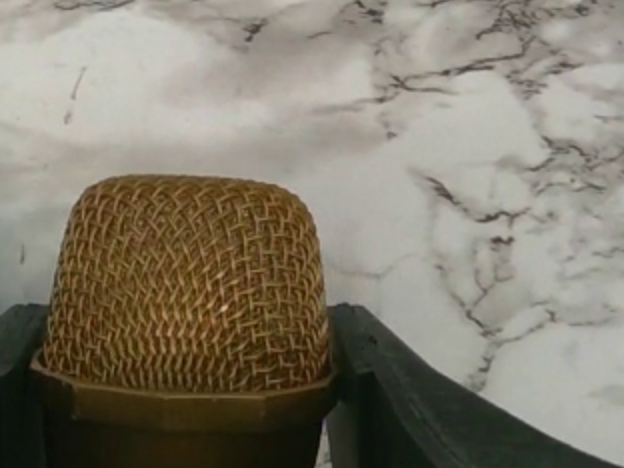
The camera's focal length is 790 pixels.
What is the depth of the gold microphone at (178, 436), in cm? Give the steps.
Actual size: about 3.9 cm
Opposite edges: (47, 436), (319, 436)
Size in pixels = 319 - 47 = 272 px
Depth = focal length * actual size / size in pixels = 790 * 3.9 / 272 = 11.3 cm
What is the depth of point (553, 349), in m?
0.207
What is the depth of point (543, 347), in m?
0.206
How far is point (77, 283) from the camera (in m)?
0.112
